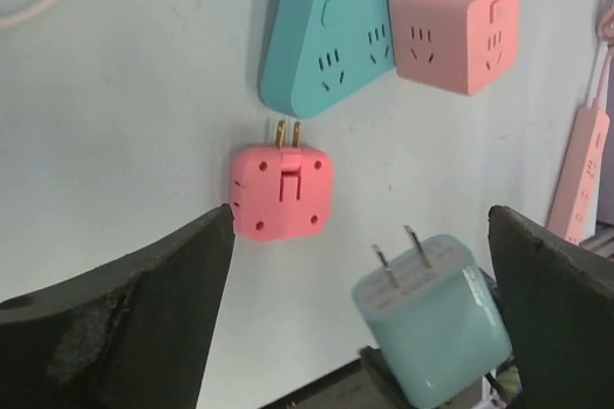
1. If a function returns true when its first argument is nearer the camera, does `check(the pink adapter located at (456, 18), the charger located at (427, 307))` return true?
no
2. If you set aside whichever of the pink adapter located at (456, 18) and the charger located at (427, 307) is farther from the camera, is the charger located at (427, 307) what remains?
yes
